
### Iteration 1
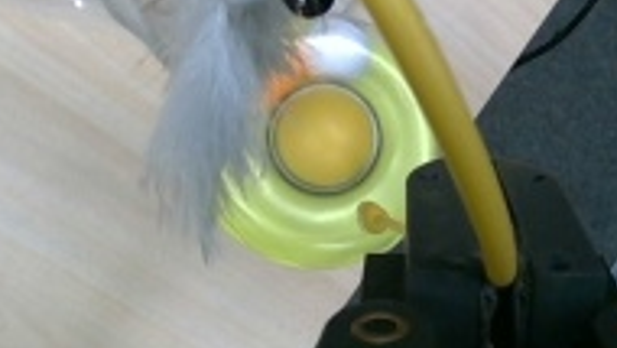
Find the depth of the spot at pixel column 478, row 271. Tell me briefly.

About 8.0 centimeters from the camera.

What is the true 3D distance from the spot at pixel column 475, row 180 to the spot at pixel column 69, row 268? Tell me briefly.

It comes to 40.5 centimeters.


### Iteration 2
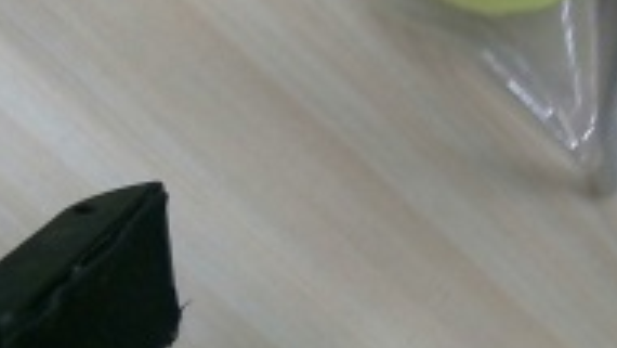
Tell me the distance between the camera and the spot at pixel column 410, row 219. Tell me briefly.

It's roughly 29.2 centimeters from the lens.

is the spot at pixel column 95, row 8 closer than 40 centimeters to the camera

yes

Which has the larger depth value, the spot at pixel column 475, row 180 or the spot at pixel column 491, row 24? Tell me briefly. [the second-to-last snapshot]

The spot at pixel column 491, row 24 is further away.

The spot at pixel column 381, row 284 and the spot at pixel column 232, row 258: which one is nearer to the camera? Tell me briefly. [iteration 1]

I'd say the spot at pixel column 381, row 284.

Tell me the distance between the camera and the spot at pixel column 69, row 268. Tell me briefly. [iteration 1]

About 44.6 centimeters from the camera.

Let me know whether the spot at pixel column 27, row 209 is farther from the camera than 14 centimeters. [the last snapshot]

yes

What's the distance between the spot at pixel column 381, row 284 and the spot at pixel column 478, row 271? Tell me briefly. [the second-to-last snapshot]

About 1.4 centimeters.

